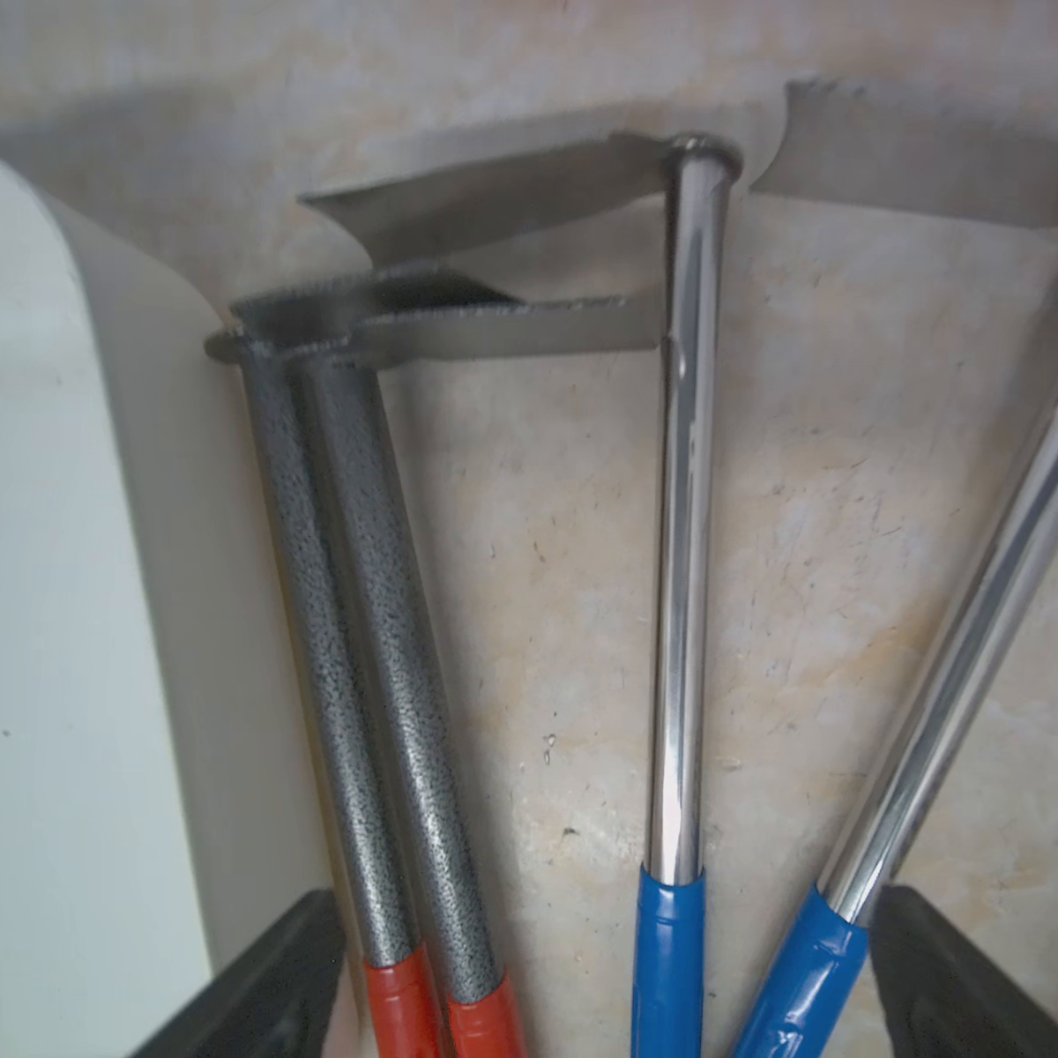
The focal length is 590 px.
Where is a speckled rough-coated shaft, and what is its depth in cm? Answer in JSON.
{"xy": [385, 589], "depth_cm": 21.8}
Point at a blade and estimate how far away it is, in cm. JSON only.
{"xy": [890, 148], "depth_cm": 18.6}
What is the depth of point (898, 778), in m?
0.203
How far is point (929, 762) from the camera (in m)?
0.199
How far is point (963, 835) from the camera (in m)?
0.222
